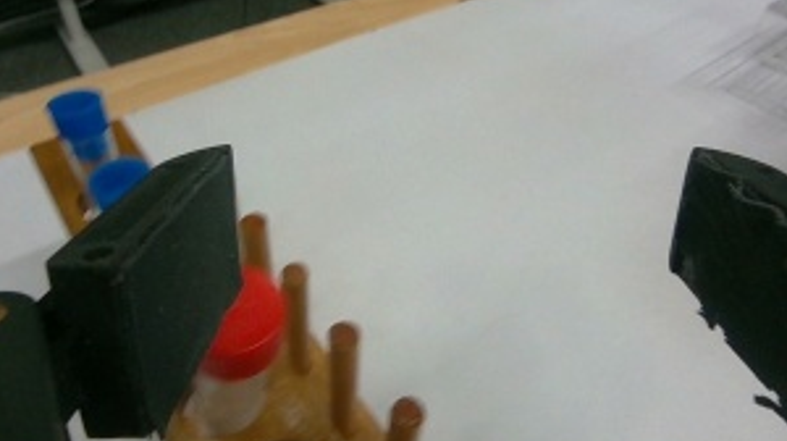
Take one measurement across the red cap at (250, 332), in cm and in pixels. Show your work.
Actual span ≈ 3.0 cm
Endpoints: (230, 380), (272, 281)
Span in the image = sqrt((272 - 230)^2 + (380 - 281)^2) = 108 px
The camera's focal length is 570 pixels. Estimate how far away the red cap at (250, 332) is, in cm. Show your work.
Distance from the camera = focal length * actual span / span in the image = 570 * 3.0 / 108 = 15.8 cm
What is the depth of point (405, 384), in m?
0.24
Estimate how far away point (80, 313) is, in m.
0.06
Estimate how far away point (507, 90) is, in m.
0.42
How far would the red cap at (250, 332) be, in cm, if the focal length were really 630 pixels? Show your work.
Distance from the camera = focal length * actual span / span in the image = 630 * 3.0 / 108 = 17.5 cm
